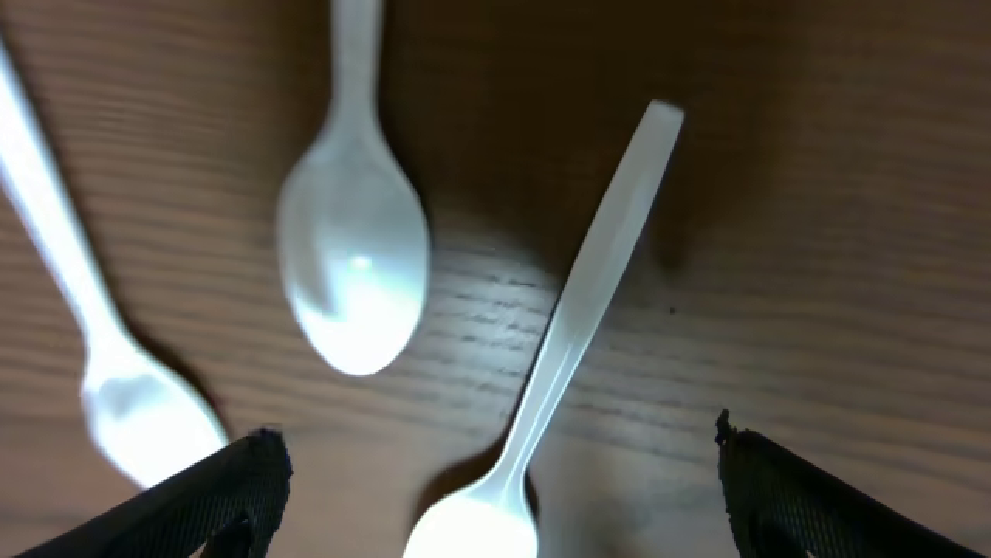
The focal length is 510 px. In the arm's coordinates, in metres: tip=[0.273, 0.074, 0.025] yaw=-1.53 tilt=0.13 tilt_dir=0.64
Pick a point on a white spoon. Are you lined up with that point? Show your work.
White spoon: at (476, 526)
Where the gripper would land: (505, 359)
Offset right in the image ≈ -0.008 m
Offset up in the image ≈ -0.057 m
Image right, in the arm's axes = (cos(yaw), sin(yaw)) = (cos(-1.53), sin(-1.53)) = (0.041, -0.999)
Image up, in the arm's axes = (-sin(yaw), cos(yaw)) = (0.999, 0.041)
Move = offset right × image right + offset up × image up = -0.008 × (0.041, -0.999) + (-0.057) × (0.999, 0.041) = (-0.057, 0.006) m
Goal = tip + move = (0.273, 0.074) + (-0.057, 0.006) = (0.216, 0.080) m
Length of the move = √((-0.057)² + 0.006²) = 0.057 m
Lined up (within 0.02 m)? 0.057 ≥ 0.02, so no
